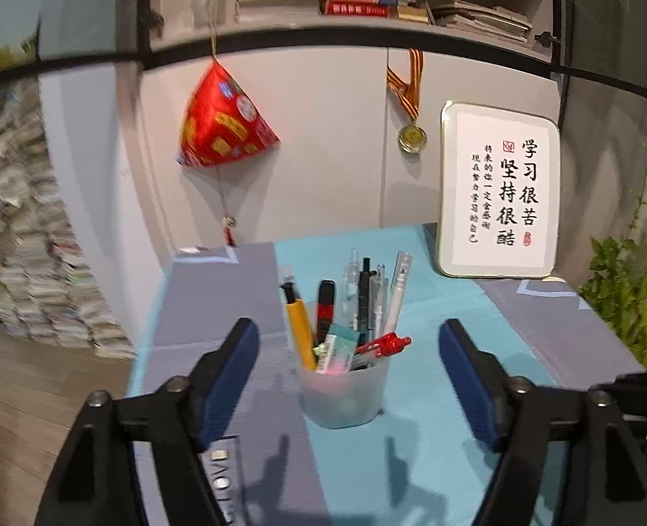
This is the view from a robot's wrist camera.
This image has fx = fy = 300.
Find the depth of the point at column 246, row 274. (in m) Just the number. 0.417
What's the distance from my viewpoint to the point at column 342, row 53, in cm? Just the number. 49.4
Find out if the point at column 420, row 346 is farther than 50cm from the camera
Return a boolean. False
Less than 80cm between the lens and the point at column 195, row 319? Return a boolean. True
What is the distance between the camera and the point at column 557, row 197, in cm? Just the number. 33.9
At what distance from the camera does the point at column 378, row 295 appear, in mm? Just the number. 200
